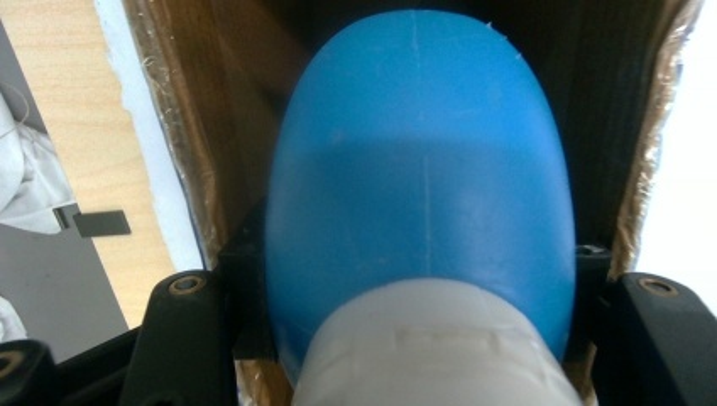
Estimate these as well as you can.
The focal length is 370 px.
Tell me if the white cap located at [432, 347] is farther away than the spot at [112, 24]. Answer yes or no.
no

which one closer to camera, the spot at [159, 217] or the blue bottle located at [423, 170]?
the blue bottle located at [423, 170]

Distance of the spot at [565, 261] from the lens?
roughly 7.2 cm

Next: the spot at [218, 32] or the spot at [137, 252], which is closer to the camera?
the spot at [218, 32]

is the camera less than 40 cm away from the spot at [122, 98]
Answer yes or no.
yes

